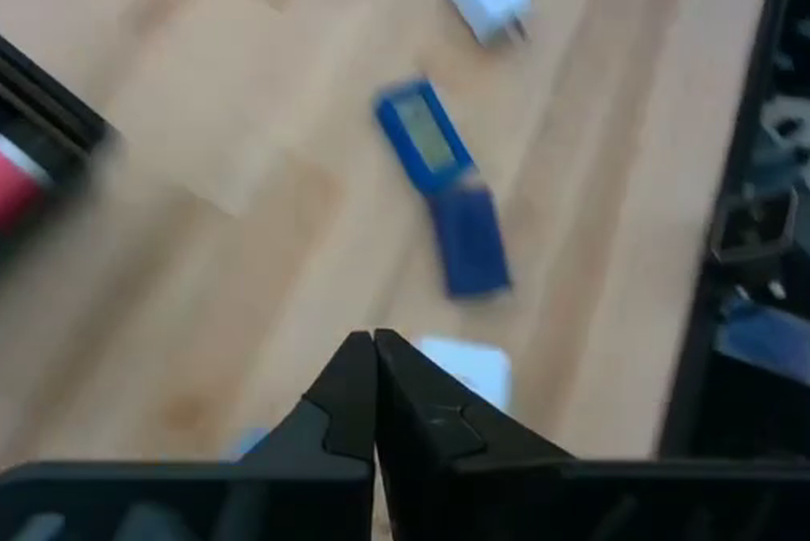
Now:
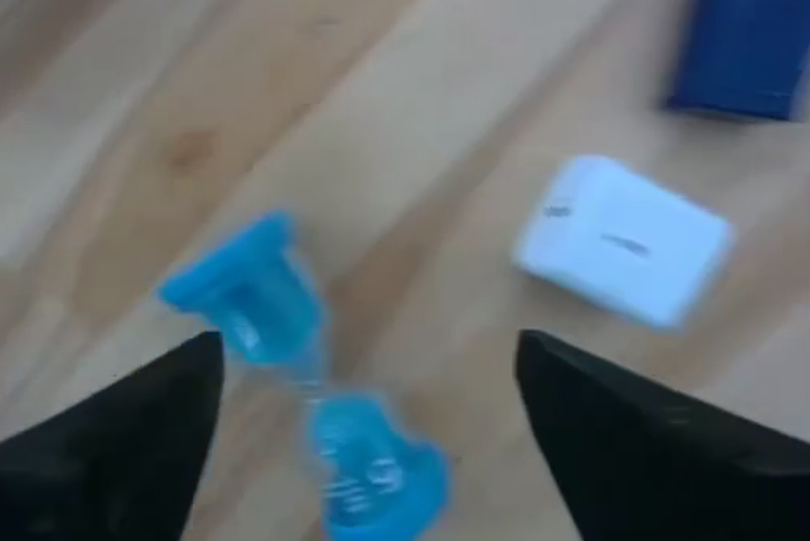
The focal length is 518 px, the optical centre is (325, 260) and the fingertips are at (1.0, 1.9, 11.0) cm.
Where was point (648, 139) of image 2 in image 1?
[448, 316]
